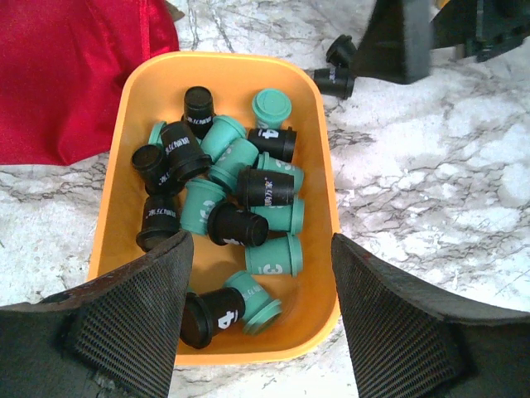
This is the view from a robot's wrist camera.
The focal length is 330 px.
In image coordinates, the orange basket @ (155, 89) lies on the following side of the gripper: left.
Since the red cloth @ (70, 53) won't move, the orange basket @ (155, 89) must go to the left in the image to meet it.
